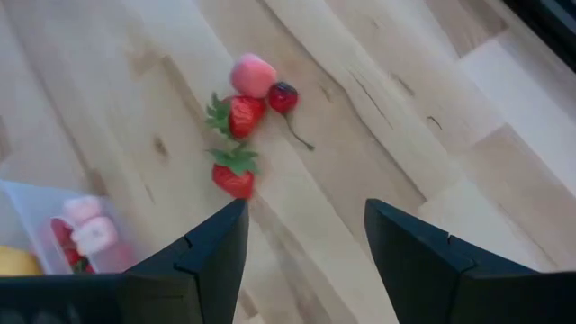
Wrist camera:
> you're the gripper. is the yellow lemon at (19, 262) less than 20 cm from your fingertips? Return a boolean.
false
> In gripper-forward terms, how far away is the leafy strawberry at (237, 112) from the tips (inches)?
4.3 in
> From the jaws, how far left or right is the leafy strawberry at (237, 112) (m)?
left 0.046 m
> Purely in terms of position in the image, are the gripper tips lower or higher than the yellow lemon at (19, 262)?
higher
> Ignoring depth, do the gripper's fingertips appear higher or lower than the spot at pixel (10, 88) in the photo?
lower
